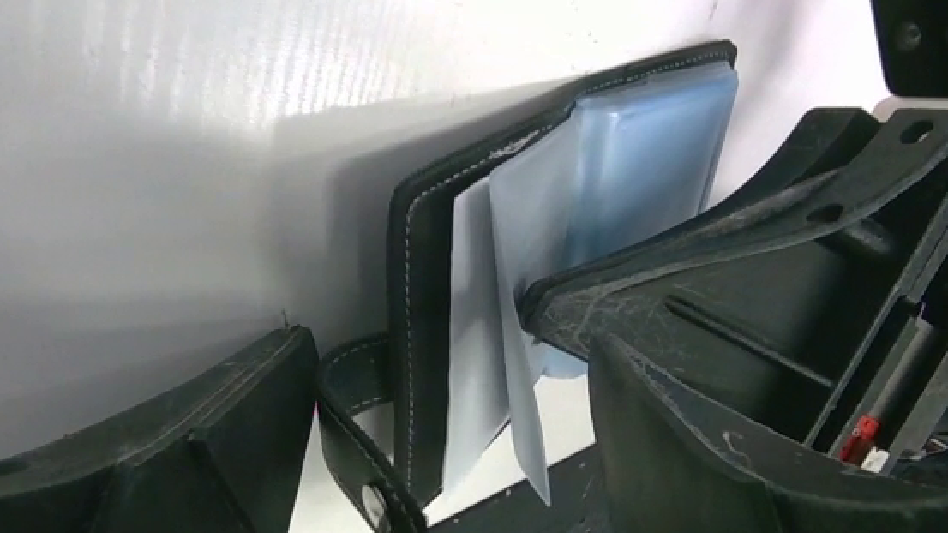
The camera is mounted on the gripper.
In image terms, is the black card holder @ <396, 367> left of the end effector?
yes
